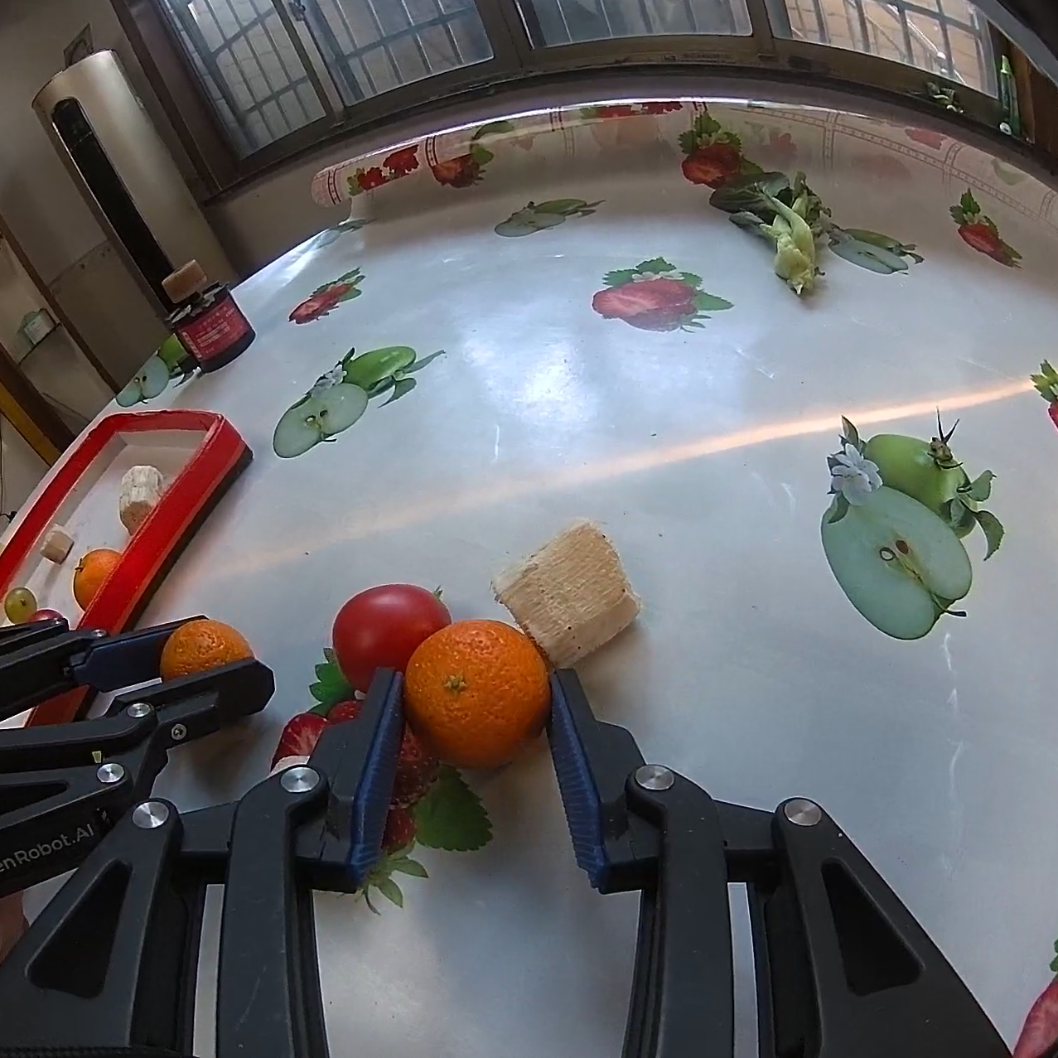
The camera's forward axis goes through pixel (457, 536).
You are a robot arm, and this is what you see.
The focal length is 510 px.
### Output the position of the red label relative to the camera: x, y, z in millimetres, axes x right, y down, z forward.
[-202, -181, 348]

